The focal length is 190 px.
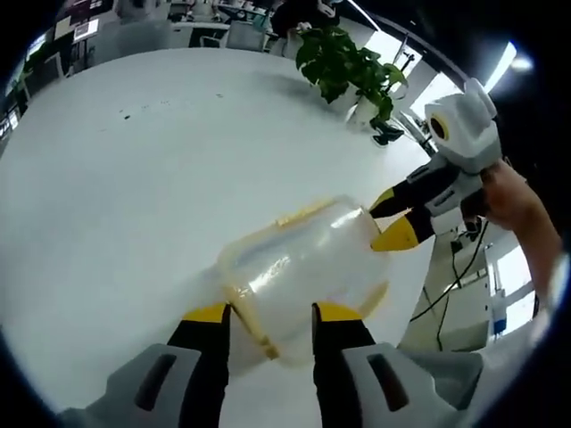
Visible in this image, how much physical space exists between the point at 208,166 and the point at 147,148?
10.6 centimetres

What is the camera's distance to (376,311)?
231mm

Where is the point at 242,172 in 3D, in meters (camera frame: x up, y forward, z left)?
(0.062, 0.261, 0.056)

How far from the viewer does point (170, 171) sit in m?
0.215

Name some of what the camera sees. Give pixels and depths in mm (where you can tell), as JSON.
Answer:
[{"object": "clear plastic container", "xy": [304, 263]}, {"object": "potted plant", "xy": [343, 62], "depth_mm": 383}, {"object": "white table", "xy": [134, 178], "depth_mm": 187}]

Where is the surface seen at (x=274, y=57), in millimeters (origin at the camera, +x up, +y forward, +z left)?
(861, 758, 40)

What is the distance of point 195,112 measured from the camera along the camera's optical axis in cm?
29.1

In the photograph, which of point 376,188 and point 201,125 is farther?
point 376,188

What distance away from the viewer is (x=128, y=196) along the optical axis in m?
0.174

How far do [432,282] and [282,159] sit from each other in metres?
2.447

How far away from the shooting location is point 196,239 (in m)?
0.189

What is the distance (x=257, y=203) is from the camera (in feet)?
0.802

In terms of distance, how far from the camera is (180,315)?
144 millimetres

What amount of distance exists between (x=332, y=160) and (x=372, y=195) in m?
0.115

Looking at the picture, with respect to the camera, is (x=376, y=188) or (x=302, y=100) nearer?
(x=376, y=188)

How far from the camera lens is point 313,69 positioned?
18.98 inches

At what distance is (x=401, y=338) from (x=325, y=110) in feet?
2.061

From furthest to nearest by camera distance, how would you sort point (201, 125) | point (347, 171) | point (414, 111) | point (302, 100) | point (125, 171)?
point (414, 111)
point (302, 100)
point (347, 171)
point (201, 125)
point (125, 171)
